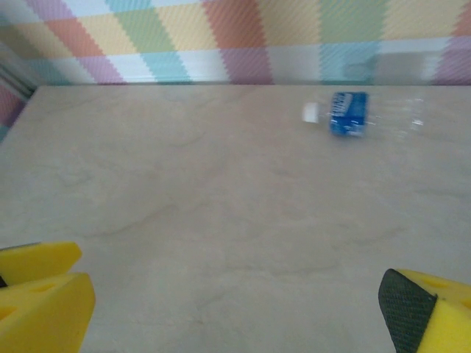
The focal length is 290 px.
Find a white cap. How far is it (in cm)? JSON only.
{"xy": [311, 108], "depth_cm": 44.3}
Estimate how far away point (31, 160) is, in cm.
63.8
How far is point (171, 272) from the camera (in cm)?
43.4
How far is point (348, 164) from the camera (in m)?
0.435
